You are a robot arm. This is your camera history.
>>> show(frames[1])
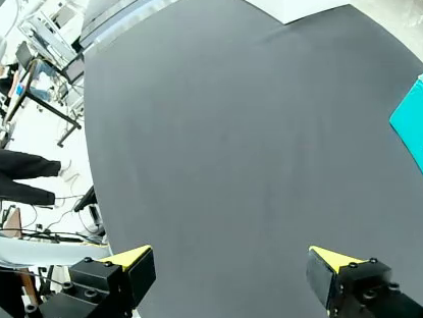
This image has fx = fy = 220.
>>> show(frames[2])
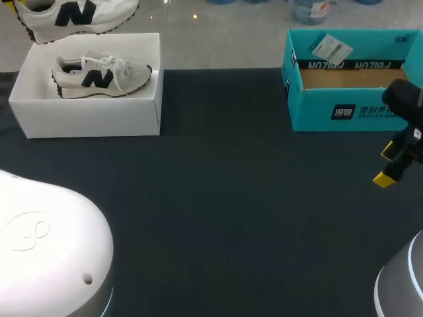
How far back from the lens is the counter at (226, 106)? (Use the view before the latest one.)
46.3 centimeters.
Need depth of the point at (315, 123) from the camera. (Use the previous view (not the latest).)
38.8 centimeters.
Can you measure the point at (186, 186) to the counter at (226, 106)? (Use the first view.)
19.5 centimeters.
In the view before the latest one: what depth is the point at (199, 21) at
61.8 centimeters.
